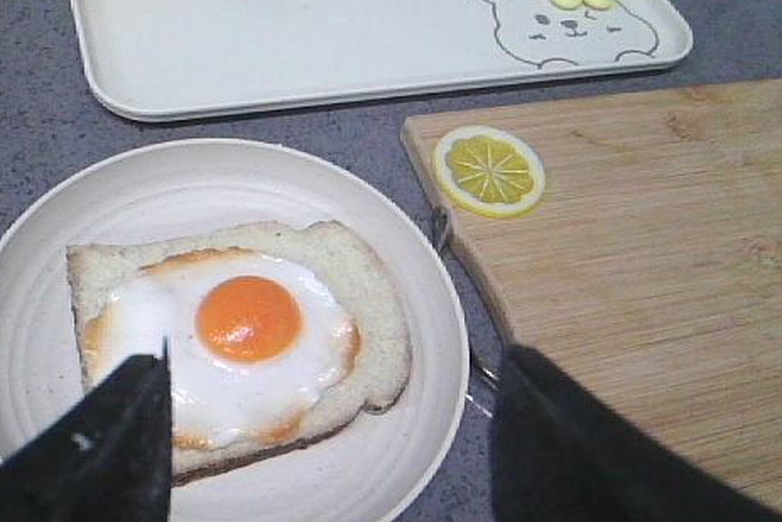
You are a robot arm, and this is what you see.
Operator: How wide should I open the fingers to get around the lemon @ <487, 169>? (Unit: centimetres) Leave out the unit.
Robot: 5.7
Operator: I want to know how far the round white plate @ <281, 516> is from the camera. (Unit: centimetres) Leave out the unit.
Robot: 31.0
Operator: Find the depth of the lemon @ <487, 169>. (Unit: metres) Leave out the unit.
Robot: 0.422
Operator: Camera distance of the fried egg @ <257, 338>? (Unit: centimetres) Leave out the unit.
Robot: 32.9
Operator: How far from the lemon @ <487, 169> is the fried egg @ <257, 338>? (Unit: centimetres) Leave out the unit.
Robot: 16.0
